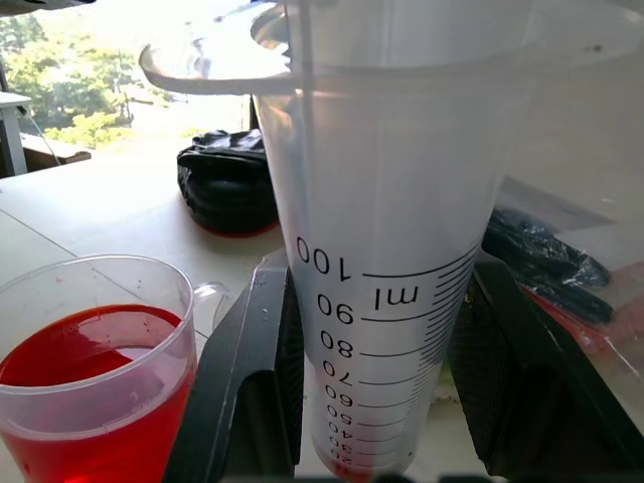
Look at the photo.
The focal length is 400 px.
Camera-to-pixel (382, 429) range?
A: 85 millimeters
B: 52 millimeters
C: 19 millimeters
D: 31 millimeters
A: 85 millimeters

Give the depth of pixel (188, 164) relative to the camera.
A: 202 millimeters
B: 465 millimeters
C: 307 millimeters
B: 465 millimeters

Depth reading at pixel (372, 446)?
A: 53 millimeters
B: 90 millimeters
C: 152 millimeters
B: 90 millimeters

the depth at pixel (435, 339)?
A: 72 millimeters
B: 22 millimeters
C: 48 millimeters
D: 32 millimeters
A: 72 millimeters

